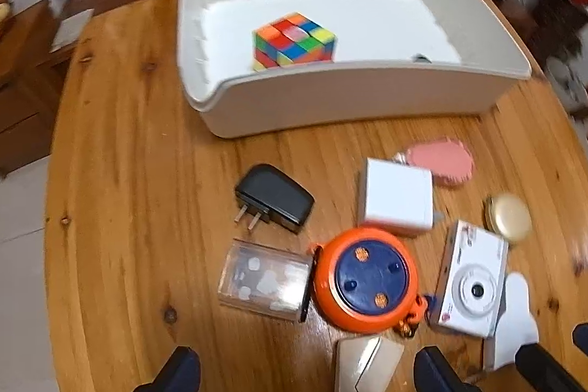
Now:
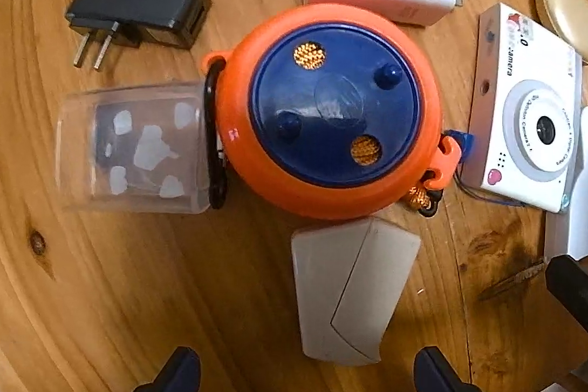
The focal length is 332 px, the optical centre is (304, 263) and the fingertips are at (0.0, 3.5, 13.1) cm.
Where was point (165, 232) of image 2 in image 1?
[266, 327]
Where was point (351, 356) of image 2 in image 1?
out of view
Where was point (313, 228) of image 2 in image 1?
[350, 337]
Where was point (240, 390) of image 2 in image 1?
out of view
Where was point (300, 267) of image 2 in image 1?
[342, 355]
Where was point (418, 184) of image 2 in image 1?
[404, 320]
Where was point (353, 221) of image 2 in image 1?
[370, 335]
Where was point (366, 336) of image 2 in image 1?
out of view
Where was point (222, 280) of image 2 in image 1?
[293, 362]
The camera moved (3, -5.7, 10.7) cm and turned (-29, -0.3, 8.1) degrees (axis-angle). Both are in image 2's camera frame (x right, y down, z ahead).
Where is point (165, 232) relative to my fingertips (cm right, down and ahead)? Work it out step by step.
In image 1: (266, 327)
Lens distortion: too large to triangulate
Depth by eye ≈ 13.1 cm
Right of the camera ≈ -5.9 cm
Down from the camera ≈ -1.3 cm
From the fingertips = (right, down, depth) − fingertips = (-5.9, -1.3, 13.1) − (0.0, 3.5, 13.1) = (-5.9, -4.8, 0.0) cm
Between the fingers? no
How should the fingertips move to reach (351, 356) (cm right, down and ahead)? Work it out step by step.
In image 1: out of view, so can't triangulate
Depth by eye ≈ 12.6 cm
Right of the camera = (x − centre x) × depth / focal length = (351 − 304) × 12.6 / 332 = 1.8 cm
Down from the camera = (y − centre y) × depth / focal length = (356 − 263) × 12.6 / 332 = 3.5 cm
From the fingertips = (right, down, depth) − fingertips = (1.8, 3.5, 12.6) − (0.0, 3.5, 13.1) = (1.8, 0.0, -0.5) cm
Between the fingers? yes
